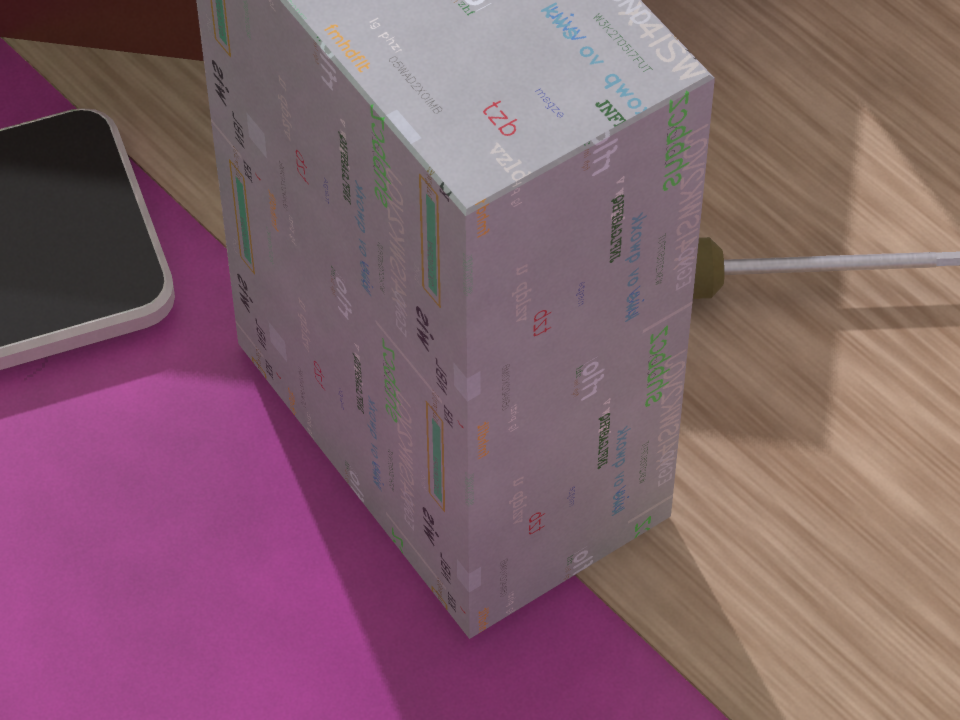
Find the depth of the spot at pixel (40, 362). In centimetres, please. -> The camera is 72.5cm from the spot at pixel (40, 362).
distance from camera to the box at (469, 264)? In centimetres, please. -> I'd estimate 56.0cm.
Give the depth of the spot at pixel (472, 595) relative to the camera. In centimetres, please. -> Estimated at 66.5cm.
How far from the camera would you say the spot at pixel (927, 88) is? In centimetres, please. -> About 77.2cm from the camera.
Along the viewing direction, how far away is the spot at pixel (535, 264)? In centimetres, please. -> 57.5cm or so.
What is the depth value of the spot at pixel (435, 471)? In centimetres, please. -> I'd say 64.0cm.
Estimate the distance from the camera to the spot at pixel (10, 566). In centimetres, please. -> It's about 69.3cm away.
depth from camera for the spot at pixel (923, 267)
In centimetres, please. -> It's 73.0cm away.
